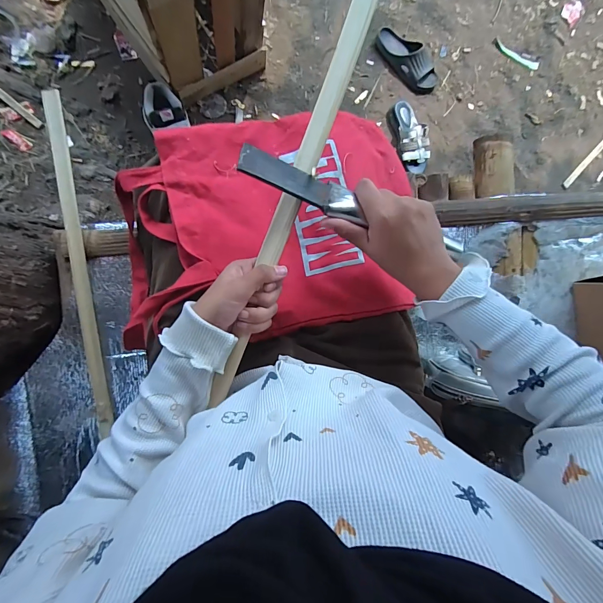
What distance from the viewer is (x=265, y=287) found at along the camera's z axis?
344mm

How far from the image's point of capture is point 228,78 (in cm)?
102.5

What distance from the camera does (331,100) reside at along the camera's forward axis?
343 millimetres

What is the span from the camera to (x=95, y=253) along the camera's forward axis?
0.52 m

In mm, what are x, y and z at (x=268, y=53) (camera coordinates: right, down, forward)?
(-105, -793, 1081)

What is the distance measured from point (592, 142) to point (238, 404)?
5.453 ft

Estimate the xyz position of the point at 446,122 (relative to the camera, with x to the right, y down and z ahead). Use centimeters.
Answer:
(50.3, -61.7, 116.9)

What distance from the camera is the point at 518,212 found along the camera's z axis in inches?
22.45

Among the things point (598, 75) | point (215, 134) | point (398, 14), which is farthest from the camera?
point (598, 75)

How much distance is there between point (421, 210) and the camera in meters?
0.34

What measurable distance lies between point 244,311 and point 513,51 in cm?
152.2

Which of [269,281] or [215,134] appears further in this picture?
[215,134]

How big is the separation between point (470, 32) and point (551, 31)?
0.36 meters

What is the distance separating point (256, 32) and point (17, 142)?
2.322 ft

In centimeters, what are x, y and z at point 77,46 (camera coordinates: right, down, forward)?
(-65.7, -75.0, 99.4)

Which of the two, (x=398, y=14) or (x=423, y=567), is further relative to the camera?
(x=398, y=14)

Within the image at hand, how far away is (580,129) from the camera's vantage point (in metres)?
1.27

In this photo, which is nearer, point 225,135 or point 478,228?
point 225,135

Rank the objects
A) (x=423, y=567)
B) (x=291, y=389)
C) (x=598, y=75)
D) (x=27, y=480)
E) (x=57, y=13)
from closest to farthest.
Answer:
(x=423, y=567), (x=291, y=389), (x=27, y=480), (x=57, y=13), (x=598, y=75)

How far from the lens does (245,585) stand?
0.14 meters

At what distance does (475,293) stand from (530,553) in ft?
0.68

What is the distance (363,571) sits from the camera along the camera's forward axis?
0.516 feet

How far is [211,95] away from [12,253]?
841mm
